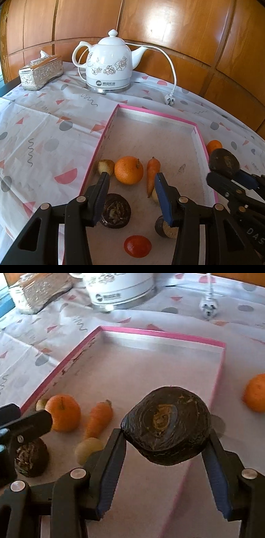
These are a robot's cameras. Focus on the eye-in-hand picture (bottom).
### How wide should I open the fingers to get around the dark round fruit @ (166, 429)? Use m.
approx. 0.044 m

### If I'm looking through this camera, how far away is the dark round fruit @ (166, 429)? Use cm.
approx. 10.5 cm

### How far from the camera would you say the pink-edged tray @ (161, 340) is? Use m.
approx. 0.272 m

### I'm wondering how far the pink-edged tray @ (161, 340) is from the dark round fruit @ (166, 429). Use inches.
approx. 7.2 in

